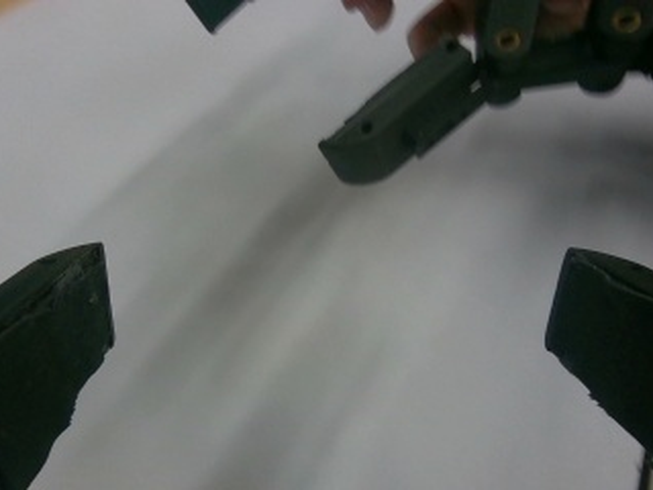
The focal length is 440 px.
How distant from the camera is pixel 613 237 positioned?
28.6cm

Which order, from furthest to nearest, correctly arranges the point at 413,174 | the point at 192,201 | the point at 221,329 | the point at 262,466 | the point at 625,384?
the point at 413,174
the point at 192,201
the point at 221,329
the point at 262,466
the point at 625,384

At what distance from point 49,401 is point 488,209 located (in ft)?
0.870

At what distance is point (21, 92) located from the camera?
0.280m

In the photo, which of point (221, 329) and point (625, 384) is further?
point (221, 329)

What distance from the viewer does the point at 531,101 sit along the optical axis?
344 millimetres

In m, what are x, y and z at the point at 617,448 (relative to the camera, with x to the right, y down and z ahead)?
(0.136, 0.096, 0.220)

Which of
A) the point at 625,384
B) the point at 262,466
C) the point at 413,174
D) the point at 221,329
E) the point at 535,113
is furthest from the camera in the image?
the point at 535,113

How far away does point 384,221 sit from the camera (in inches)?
10.53

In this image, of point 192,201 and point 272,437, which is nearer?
point 272,437

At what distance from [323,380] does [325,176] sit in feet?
0.414

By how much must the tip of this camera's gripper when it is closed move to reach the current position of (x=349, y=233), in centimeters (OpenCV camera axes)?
(1.3, -1.4, 14.5)

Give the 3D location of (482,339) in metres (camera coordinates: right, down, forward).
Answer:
(0.080, 0.049, 0.237)

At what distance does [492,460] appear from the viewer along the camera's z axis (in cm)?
20.8

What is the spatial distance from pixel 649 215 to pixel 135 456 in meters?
0.330

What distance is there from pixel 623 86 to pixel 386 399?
1.060 ft

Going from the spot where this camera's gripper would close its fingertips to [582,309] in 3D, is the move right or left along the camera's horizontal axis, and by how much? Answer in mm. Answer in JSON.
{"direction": "right", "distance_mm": 48}

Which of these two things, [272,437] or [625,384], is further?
[272,437]

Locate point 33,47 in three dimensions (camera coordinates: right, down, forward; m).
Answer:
(-0.213, -0.144, 0.303)

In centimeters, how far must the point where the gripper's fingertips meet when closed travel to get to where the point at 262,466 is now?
12.1

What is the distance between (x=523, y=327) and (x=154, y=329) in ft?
0.631

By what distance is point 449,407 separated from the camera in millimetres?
217

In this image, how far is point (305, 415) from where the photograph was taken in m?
0.204

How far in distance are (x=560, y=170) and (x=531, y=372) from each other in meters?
0.147

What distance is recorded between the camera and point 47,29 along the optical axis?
1.034 feet

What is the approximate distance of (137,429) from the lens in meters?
0.189

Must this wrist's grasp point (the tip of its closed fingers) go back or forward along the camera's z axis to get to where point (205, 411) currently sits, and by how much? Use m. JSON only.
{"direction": "forward", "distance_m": 0.084}
